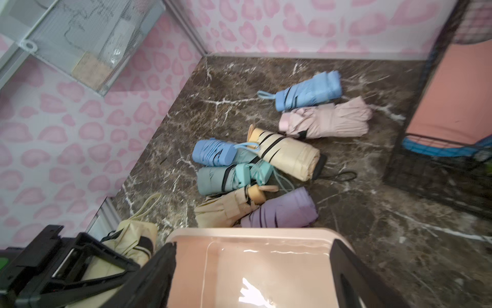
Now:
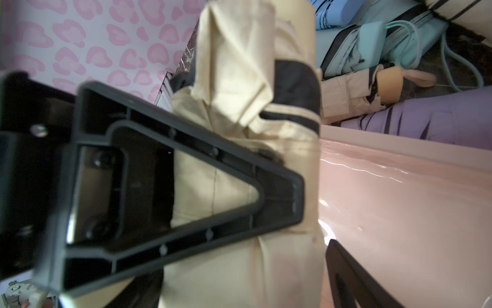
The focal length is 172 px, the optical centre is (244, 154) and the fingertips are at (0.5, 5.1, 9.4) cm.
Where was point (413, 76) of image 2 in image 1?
[264, 188]
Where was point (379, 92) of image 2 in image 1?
[251, 199]
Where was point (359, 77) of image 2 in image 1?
[240, 192]
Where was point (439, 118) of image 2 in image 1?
[279, 209]
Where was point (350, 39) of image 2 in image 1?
[232, 172]
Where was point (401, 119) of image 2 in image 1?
[265, 212]
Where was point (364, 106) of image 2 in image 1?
[247, 208]
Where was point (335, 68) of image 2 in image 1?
[229, 187]
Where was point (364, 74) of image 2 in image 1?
[242, 190]
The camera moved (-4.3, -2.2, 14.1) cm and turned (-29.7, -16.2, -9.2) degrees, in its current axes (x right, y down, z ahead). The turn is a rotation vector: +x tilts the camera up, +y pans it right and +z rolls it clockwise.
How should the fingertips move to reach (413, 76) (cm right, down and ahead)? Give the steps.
In image 1: (264, 188)
Lens distortion: small
Corrected for the turn = (264, 188) rotated by (29.7, 16.2, 9.2) degrees = (320, 103)
Shift in x = 320 - 413 = -93 px
Pixels from centre = 320 - 244 = 76 px
Depth = (focal length * move right - pixels from centre * move ahead) / shift = (172 * (-4.3) - 76 * 14.1) / (-93) = (-739.6 - 1071.6) / (-93) = -1811.2 / (-93) = 19.5 cm
Right of the camera: about 19.3 cm
Down from the camera: about -8.3 cm
From the fingertips = (right, down, depth) - fingertips = (19.3, -8.3, 19.5) - (0.5, 5.1, 9.4) = (18.8, -13.4, 10.1) cm
Between the fingers? no
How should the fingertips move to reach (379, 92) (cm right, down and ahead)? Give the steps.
In image 1: (251, 199)
Lens distortion: small
Corrected for the turn = (251, 199) rotated by (29.7, 16.2, 9.2) degrees = (302, 112)
Shift in x = 302 - 379 = -77 px
Pixels from centre = 302 - 244 = 58 px
Depth = (focal length * move right - pixels from centre * move ahead) / shift = (172 * (-4.3) - 58 * 14.1) / (-77) = (-739.6 - 817.8) / (-77) = -1557.4 / (-77) = 20.2 cm
Right of the camera: about 15.9 cm
Down from the camera: about -6.9 cm
From the fingertips = (right, down, depth) - fingertips = (15.9, -6.9, 20.2) - (0.5, 5.1, 9.4) = (15.4, -12.0, 10.8) cm
Between the fingers? no
